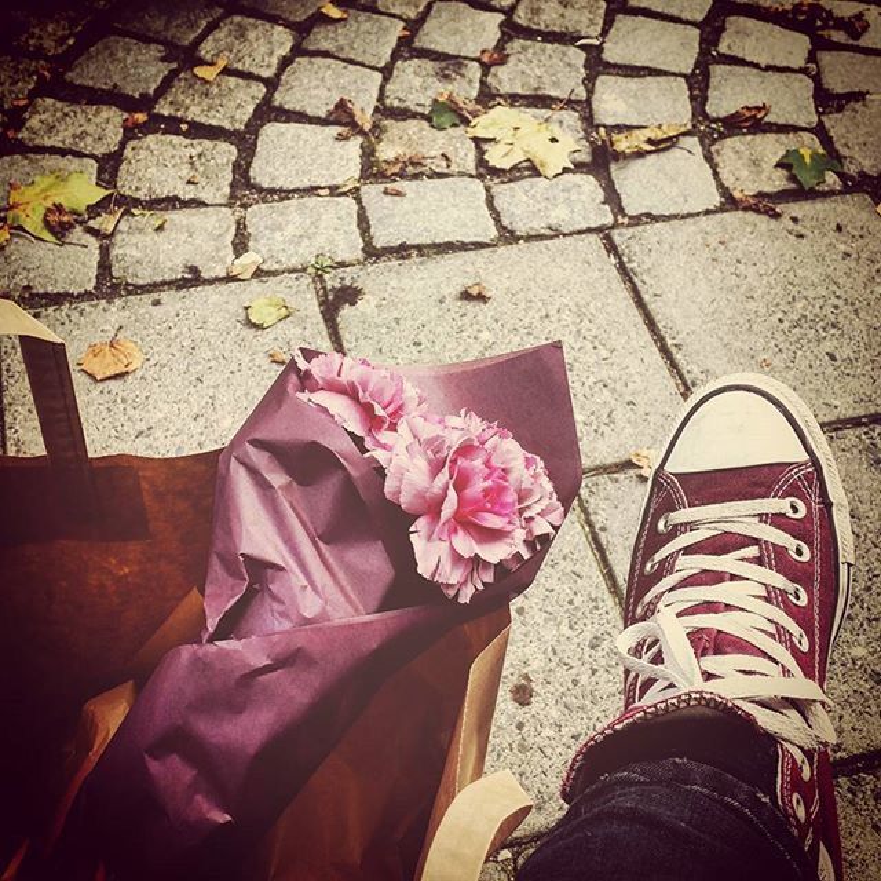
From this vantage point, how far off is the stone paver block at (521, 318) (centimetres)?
approx. 80.6 centimetres
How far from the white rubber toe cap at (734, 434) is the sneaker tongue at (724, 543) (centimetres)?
approx. 7.4 centimetres
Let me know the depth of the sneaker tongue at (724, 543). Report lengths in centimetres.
approx. 69.5 centimetres
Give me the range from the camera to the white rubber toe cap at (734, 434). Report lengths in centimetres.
approx. 72.7 centimetres
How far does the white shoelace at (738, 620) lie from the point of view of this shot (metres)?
approx. 0.652 metres
